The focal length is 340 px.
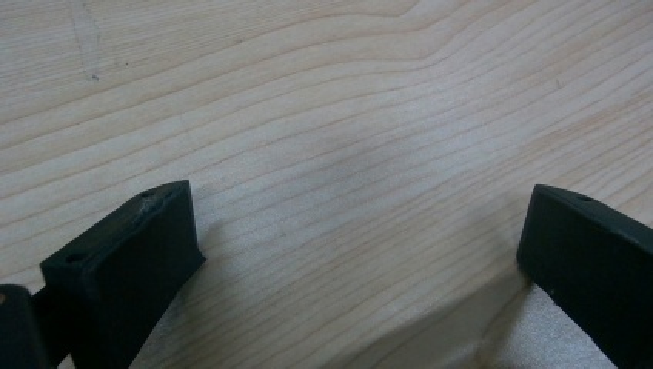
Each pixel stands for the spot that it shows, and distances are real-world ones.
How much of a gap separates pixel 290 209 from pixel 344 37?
2.98 inches

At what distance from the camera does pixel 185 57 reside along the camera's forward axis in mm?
129

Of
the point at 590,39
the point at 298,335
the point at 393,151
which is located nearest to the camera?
the point at 298,335

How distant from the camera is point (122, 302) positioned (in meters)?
0.061

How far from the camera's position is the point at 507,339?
88 millimetres

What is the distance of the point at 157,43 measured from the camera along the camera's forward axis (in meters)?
0.132

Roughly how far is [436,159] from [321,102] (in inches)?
1.77

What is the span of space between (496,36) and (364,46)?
0.054m

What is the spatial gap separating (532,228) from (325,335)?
2.31 inches

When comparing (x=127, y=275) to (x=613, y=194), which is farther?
(x=613, y=194)

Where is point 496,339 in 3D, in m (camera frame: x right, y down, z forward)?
(0.045, 0.041, 0.088)

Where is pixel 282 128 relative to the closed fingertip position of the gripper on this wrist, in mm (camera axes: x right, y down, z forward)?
(-25, -27, 2)

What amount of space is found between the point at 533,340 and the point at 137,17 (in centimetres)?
18.1

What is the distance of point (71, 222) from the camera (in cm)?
10.2

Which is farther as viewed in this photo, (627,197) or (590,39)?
(590,39)

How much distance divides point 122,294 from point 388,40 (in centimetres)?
12.3

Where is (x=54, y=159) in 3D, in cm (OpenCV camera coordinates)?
(-9.1, -0.9, 11.0)

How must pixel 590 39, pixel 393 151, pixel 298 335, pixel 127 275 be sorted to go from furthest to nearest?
pixel 590 39 → pixel 393 151 → pixel 298 335 → pixel 127 275

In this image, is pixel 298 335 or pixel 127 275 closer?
pixel 127 275

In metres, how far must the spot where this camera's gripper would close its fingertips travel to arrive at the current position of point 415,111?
0.040

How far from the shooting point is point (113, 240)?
0.060 m

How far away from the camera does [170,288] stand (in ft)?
0.245

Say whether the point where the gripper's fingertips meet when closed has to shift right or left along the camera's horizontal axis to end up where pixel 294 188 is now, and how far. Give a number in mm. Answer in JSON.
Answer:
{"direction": "left", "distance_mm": 20}

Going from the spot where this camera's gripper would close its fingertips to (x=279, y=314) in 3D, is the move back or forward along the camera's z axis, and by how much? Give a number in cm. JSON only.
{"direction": "back", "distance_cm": 2.3}

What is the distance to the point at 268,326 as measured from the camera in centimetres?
9.0

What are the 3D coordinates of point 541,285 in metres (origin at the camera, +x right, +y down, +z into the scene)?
(0.053, 0.025, 0.082)

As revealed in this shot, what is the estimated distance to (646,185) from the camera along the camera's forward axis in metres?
0.106
